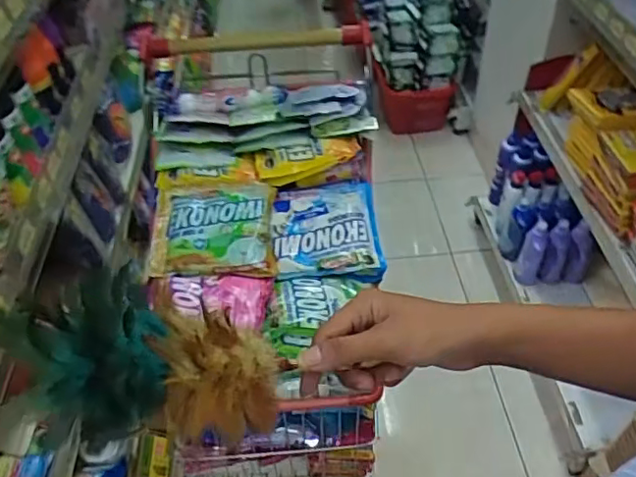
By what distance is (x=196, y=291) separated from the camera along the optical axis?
0.760 meters

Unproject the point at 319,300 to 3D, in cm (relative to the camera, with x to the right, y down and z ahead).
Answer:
(0.2, 8.3, 75.5)

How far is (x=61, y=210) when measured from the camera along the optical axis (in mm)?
956

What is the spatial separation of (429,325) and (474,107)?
2372mm

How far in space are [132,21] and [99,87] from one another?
0.597 metres

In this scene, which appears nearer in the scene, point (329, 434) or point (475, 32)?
point (329, 434)

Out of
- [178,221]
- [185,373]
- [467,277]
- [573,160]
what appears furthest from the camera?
[467,277]

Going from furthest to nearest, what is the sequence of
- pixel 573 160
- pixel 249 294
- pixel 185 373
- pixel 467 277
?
1. pixel 467 277
2. pixel 573 160
3. pixel 249 294
4. pixel 185 373

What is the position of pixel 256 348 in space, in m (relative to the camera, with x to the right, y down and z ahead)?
(-0.041, 0.074, 0.381)

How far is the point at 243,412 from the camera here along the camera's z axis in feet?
1.140

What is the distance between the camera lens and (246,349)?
36.9 cm

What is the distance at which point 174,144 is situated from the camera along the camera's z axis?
948mm

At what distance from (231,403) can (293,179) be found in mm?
623

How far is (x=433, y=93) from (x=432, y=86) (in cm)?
3.5

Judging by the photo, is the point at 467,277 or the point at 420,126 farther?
the point at 420,126

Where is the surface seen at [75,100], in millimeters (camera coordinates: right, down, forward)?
(-462, -262, 1081)

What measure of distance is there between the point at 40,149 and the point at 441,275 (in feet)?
4.806

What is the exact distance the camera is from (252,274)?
0.793 meters

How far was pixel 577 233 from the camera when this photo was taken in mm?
1632

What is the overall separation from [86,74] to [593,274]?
1.467m

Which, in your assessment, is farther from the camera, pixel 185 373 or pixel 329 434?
pixel 329 434

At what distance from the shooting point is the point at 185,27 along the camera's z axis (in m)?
2.730

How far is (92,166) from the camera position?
114.8cm
